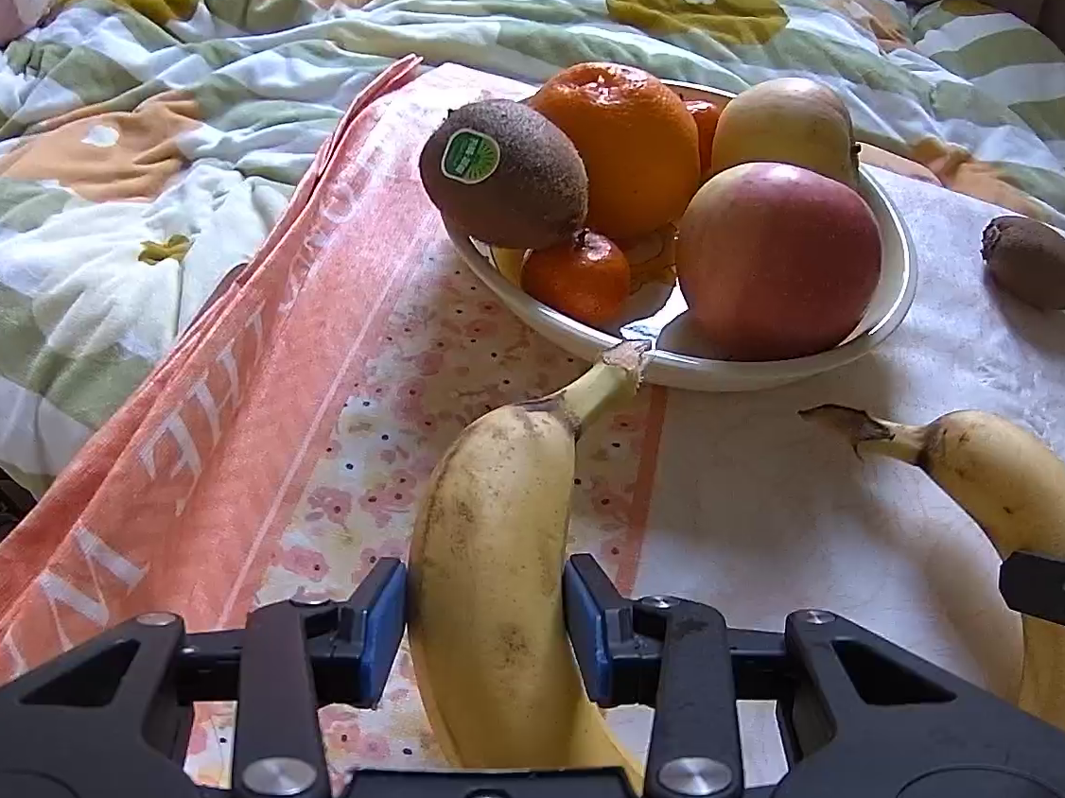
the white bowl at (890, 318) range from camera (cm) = 22.5
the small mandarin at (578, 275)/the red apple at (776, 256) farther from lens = small mandarin
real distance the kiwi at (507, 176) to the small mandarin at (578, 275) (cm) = 4.3
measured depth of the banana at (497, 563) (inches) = 5.2
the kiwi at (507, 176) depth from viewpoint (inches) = 8.7
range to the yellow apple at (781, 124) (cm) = 24.5
